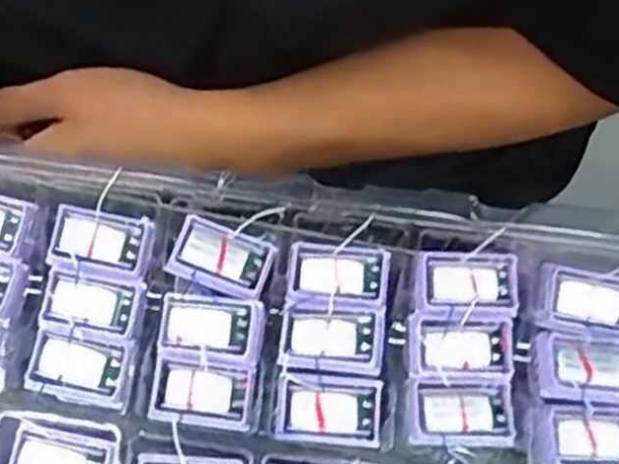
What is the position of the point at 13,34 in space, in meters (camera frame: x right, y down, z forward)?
(-0.177, -0.118, 0.454)

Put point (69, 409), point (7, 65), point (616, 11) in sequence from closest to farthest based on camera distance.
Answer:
point (69, 409) → point (616, 11) → point (7, 65)

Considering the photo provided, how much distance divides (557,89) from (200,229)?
0.204 meters

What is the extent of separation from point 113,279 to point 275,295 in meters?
0.056

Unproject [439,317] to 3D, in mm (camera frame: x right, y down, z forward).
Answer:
(43, 29, 268)

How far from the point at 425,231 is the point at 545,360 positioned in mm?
58

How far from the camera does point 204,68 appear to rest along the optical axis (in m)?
0.399

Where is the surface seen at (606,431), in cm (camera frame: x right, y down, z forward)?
(9.5, 6.5, 26.5)

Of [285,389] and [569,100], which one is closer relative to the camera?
[285,389]

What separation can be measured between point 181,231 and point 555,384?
5.24 inches

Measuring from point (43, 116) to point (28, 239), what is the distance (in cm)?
14.2

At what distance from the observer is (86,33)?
0.423 m

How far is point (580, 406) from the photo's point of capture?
0.262 metres

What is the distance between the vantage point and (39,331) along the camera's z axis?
256 millimetres

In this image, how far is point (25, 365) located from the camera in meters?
0.254

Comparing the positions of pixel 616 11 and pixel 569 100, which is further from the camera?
pixel 569 100

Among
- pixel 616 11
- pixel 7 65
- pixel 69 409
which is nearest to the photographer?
pixel 69 409

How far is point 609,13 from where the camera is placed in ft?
1.024

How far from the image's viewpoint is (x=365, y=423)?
255 mm

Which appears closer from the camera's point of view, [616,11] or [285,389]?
[285,389]

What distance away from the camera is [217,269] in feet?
0.869

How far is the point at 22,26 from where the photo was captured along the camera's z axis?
1.465 ft

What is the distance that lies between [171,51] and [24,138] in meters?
0.087
